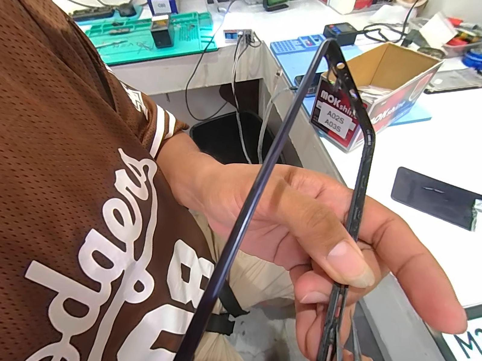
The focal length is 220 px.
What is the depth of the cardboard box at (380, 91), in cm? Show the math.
Opposite edges: (323, 135), (438, 59)
True size ≈ 24.1 cm
Size in pixels = √((438 - 323)² + (135 - 59)²) = 138 px
Depth = focal length · true size / size in pixels = 220 · 24.1 / 138 = 38.4 cm
